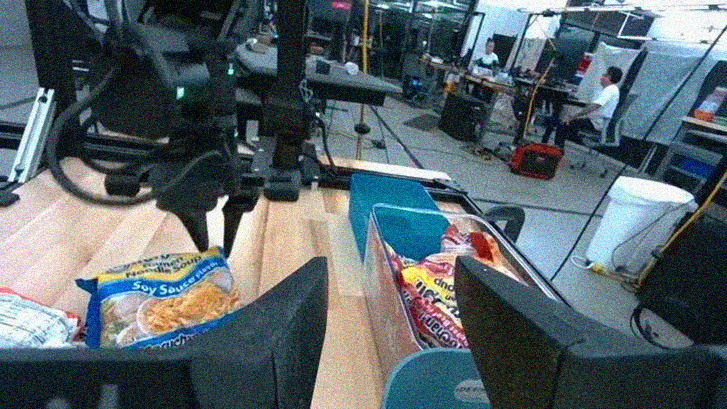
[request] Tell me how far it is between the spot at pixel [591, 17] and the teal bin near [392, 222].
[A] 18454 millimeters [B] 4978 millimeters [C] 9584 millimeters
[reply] B
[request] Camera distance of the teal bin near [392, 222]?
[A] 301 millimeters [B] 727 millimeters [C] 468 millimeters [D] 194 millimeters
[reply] C
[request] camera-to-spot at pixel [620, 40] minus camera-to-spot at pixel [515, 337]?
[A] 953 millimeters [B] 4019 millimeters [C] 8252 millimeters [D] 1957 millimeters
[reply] B
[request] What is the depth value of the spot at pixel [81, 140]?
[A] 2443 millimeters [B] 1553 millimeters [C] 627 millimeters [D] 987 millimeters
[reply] C
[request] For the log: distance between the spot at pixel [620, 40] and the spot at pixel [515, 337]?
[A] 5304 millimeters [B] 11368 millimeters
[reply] A
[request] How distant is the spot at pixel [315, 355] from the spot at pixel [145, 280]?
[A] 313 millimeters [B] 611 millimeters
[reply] A
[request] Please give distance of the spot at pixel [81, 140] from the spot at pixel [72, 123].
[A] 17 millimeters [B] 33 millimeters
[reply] B
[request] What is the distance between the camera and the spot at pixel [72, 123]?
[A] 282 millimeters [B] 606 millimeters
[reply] B
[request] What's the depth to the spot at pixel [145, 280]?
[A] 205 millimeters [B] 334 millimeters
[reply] B
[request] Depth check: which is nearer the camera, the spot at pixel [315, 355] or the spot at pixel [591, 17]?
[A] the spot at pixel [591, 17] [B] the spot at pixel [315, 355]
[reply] B
